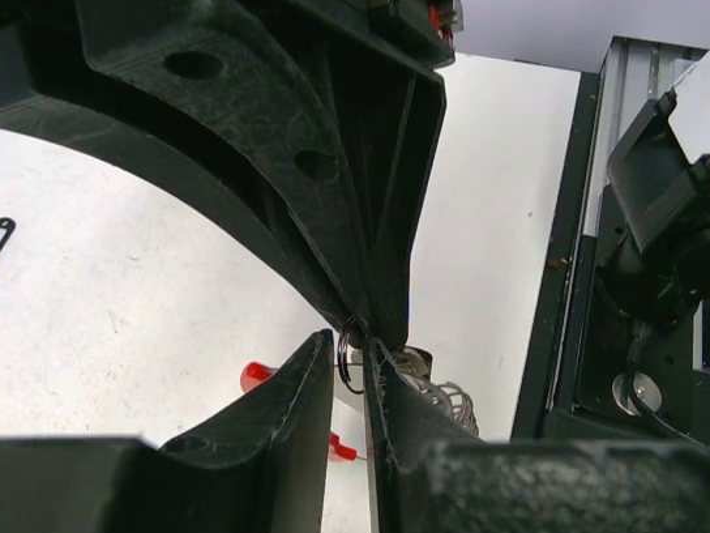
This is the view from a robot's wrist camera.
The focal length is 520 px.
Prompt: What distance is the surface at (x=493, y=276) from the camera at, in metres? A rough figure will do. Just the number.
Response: 0.39

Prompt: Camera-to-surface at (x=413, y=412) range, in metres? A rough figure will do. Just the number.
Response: 0.09

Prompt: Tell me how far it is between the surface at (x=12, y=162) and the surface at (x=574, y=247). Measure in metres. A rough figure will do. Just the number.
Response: 0.51

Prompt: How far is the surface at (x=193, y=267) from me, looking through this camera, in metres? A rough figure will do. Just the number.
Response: 0.41

